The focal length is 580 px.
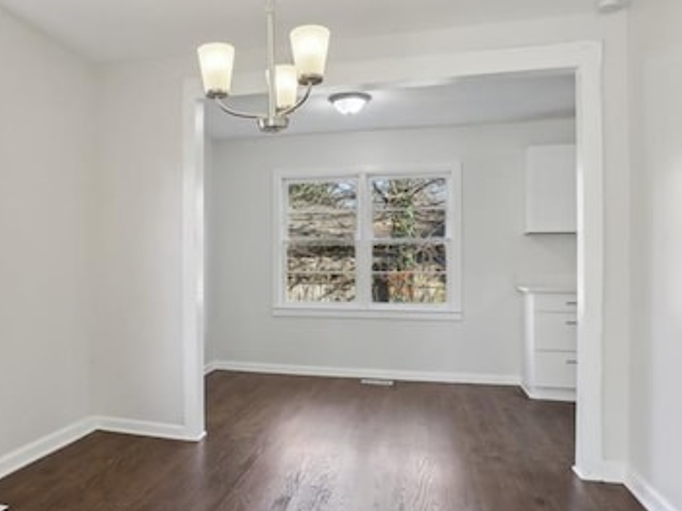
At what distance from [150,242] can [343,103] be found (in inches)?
73.8

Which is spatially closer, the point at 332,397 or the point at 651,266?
the point at 651,266

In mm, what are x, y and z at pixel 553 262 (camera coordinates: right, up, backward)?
(1957, -69, -6000)

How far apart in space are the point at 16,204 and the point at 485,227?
442cm

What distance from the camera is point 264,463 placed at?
11.2 feet

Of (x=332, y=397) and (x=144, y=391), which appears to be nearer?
(x=144, y=391)

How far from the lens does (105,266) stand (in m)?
3.85

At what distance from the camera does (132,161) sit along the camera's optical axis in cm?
384

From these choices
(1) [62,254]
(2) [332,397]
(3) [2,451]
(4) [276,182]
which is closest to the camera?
(3) [2,451]

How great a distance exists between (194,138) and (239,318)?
2.98 metres

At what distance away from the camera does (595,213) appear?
349cm

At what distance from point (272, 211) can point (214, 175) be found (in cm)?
78

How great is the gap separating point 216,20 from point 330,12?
65cm

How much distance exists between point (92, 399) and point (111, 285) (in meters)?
0.83

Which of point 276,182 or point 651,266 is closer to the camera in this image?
point 651,266

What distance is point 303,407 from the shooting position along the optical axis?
15.7 ft

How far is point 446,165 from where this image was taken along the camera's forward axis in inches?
240

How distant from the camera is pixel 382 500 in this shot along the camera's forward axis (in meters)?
2.98

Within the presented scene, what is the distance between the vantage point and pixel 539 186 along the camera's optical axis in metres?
5.79

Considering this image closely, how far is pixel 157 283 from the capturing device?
3.81 meters

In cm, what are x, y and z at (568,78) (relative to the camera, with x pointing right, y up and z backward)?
(165, 133, -476)

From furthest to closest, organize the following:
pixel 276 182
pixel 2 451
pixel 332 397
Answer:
pixel 276 182 > pixel 332 397 > pixel 2 451

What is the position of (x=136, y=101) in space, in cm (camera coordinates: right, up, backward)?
(-143, 107, -385)
